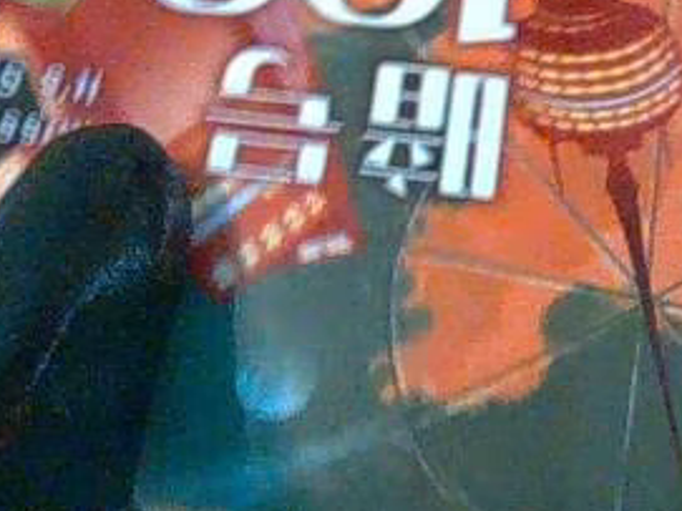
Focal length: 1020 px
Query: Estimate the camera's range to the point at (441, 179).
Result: 4.1 inches
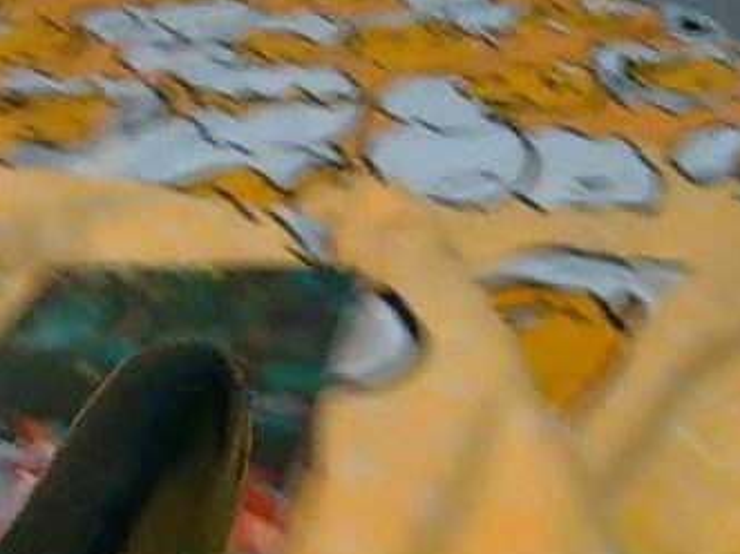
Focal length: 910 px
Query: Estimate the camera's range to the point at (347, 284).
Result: 14.2 inches
